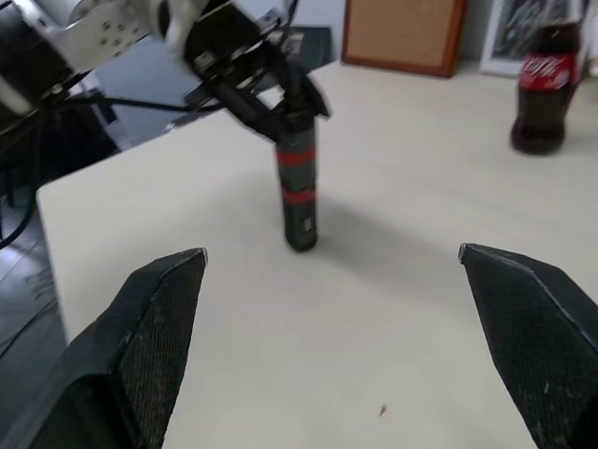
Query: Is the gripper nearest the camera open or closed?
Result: The gripper is open.
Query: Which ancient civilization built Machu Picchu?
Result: Machu Picchu was built by the Inca civilization.
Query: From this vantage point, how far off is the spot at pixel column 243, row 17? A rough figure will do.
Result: 9 inches
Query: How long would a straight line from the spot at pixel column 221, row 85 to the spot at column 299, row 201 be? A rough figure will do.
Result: 4 inches
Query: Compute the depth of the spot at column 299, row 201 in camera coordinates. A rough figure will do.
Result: 12 inches
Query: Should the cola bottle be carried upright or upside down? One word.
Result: Upright
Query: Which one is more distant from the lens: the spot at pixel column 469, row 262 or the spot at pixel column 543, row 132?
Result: The spot at pixel column 543, row 132
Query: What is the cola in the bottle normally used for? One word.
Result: Drinking
